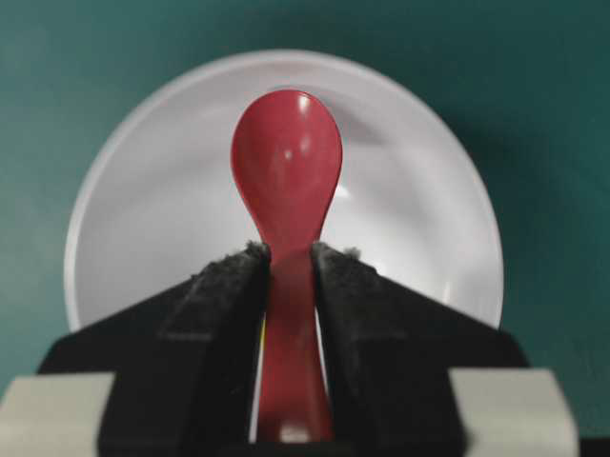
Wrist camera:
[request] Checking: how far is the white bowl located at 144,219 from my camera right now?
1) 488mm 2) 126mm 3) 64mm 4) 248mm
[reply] 4) 248mm
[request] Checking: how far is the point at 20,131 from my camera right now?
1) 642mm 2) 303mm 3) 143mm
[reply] 2) 303mm
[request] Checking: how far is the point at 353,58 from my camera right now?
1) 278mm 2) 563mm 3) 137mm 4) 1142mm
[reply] 1) 278mm
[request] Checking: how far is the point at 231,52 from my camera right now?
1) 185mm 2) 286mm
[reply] 2) 286mm
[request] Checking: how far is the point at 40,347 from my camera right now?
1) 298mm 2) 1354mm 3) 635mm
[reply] 1) 298mm
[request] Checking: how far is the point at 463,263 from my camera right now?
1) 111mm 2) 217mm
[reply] 2) 217mm
